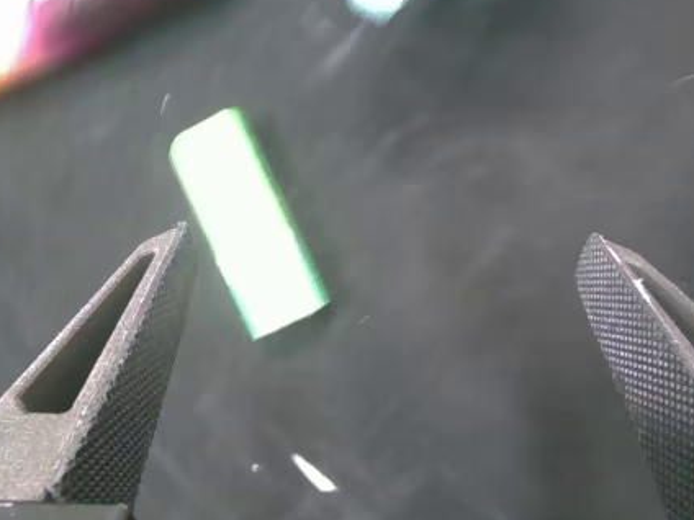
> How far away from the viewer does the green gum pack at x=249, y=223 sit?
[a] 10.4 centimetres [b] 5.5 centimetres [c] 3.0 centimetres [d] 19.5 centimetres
[d] 19.5 centimetres
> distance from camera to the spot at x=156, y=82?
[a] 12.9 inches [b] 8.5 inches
[b] 8.5 inches
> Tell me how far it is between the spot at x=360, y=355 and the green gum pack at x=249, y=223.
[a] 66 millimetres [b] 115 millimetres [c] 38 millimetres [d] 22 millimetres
[a] 66 millimetres
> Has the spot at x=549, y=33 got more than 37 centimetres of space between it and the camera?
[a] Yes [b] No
[b] No
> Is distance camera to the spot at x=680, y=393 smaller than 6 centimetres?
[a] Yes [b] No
[b] No
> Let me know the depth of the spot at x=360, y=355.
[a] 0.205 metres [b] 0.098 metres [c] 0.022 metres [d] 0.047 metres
[a] 0.205 metres
